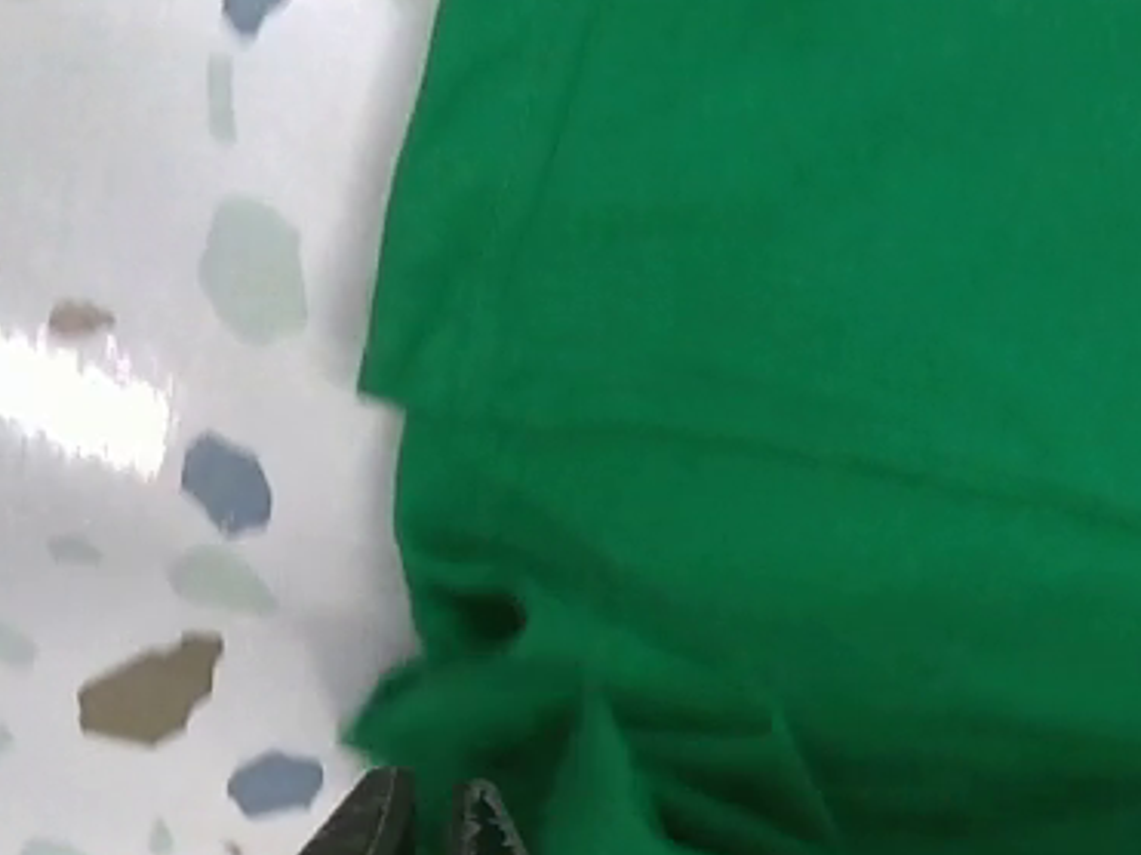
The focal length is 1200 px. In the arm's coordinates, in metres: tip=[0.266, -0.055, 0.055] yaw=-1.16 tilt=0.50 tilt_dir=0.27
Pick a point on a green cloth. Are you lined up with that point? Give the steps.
Green cloth: pixel (918, 333)
Spot straight below the gripper: (420, 664)
Offset right in the picture ≈ 0.074 m
Offset up in the picture ≈ 0.051 m
Picture right, in the arm's axes = (cos(yaw), sin(yaw)) = (cos(-1.16), sin(-1.16)) = (0.399, -0.917)
Picture up, in the arm's axes = (-sin(yaw), cos(yaw)) = (0.917, 0.399)
Move = offset right · picture right + offset up · picture up = 0.074 · (0.399, -0.917) + 0.051 · (0.917, 0.399) = (0.076, -0.048) m
Goal = tip + move = (0.266, -0.055) + (0.076, -0.048) = (0.342, -0.103) m
Length of the move = √(0.076² + (-0.048)²) = 0.090 m
Lined up (within 0.02 m)? 0.090 ≥ 0.02, so no
